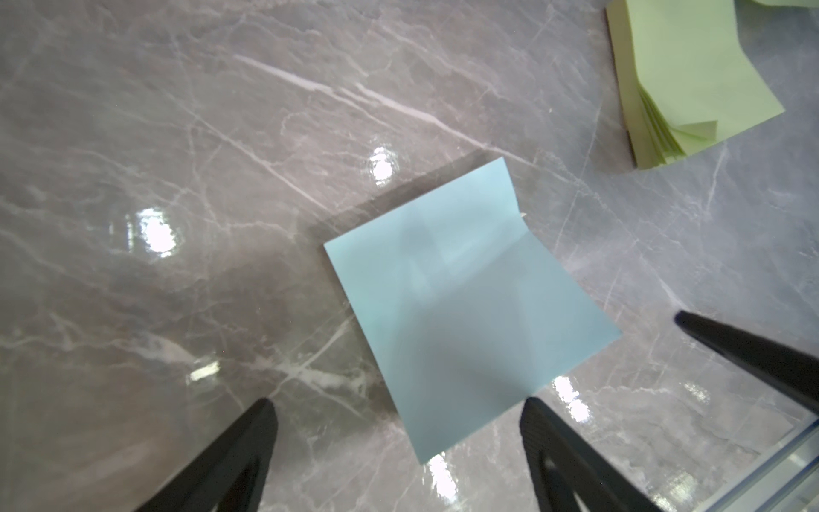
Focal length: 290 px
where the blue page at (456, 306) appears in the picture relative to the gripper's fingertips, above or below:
above
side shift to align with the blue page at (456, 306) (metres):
right by 0.02
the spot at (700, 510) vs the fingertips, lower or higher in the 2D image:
lower
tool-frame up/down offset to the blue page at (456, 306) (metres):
up by 0.02
